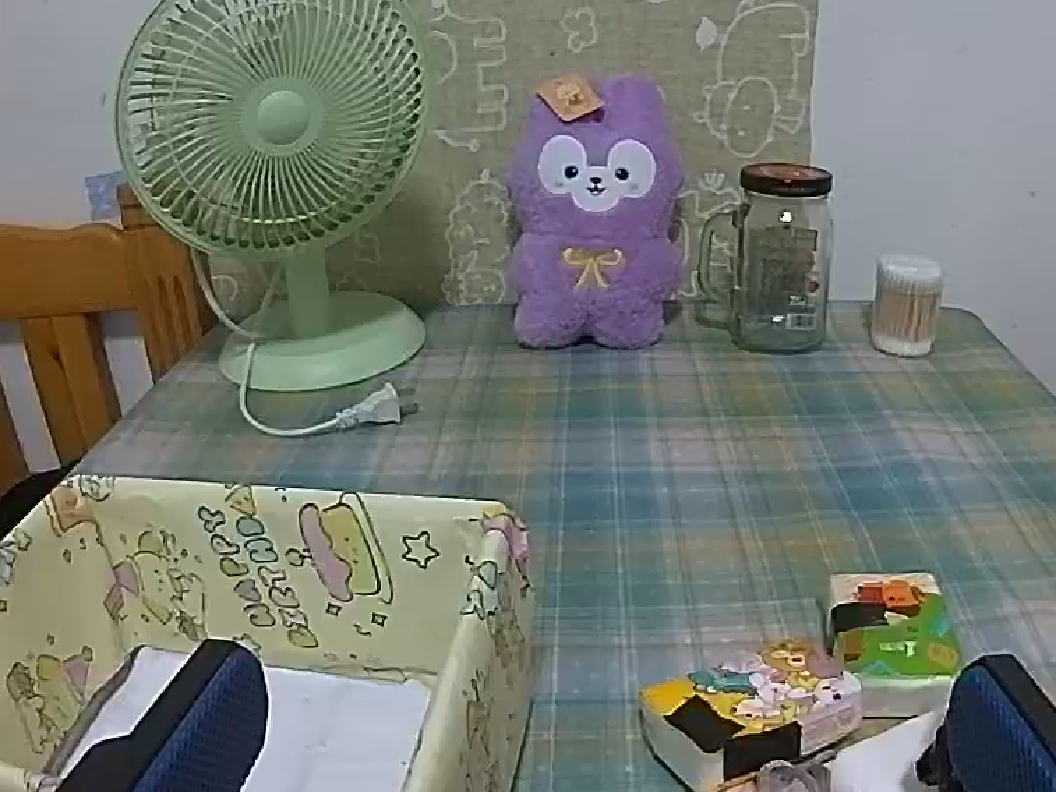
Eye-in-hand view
- A mislabeled point sits on the green fan although it was supposed to mark the purple plush bunny. Is the mistake an offset to the right or left?
- left
- If the green fan slid steadily leftward across the picture while the purple plush bunny stayed put, would their side-to-side gap shrink at first?
- no
